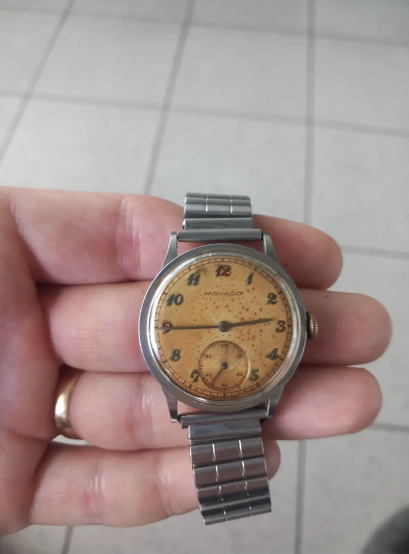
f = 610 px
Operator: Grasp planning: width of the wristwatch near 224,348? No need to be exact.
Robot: 36 mm
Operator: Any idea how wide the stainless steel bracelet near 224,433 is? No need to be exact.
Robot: 18 mm
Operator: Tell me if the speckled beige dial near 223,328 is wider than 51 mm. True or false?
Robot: False
